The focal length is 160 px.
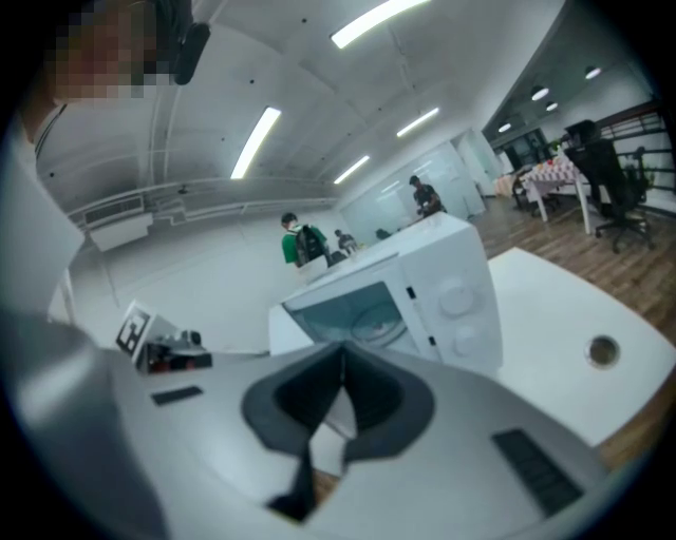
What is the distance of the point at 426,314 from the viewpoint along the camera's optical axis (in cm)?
19.5

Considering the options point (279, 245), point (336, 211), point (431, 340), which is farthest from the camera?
point (336, 211)

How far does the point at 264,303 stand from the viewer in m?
2.965

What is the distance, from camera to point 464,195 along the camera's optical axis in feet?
12.164

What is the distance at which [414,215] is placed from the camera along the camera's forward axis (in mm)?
4633

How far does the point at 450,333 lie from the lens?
0.186m

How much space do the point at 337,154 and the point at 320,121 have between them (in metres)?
1.529

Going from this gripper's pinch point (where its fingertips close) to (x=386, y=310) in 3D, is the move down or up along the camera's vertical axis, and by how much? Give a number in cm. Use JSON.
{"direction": "down", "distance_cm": 10.0}

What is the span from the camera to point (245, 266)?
115.85 inches

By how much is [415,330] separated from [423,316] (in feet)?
0.110

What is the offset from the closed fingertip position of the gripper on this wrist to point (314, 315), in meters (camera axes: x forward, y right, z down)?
(0.369, -0.080, 0.108)

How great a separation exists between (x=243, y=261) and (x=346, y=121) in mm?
4121

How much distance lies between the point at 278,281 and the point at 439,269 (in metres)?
3.555

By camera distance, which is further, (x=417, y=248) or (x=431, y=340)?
(x=431, y=340)

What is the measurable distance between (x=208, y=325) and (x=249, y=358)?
306.4 cm

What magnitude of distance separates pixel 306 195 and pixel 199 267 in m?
3.497

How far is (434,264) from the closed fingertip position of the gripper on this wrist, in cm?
14.3

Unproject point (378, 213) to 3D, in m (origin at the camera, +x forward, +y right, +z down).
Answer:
(5.175, 1.230, -1.721)

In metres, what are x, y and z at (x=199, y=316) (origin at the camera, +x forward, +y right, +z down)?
(2.035, -2.377, 0.878)

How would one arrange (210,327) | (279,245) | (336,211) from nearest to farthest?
(210,327)
(279,245)
(336,211)

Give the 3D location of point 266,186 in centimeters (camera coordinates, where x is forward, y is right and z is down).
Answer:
(361.6, -194.4, -201.0)

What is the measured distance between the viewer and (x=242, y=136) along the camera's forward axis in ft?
6.857

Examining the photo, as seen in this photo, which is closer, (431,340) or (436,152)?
(431,340)

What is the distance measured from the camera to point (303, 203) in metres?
4.456

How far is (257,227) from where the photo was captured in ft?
11.201

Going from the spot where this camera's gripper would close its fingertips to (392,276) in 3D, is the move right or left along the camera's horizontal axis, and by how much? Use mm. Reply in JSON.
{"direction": "right", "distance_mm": 83}

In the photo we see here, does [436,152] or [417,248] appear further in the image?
[436,152]
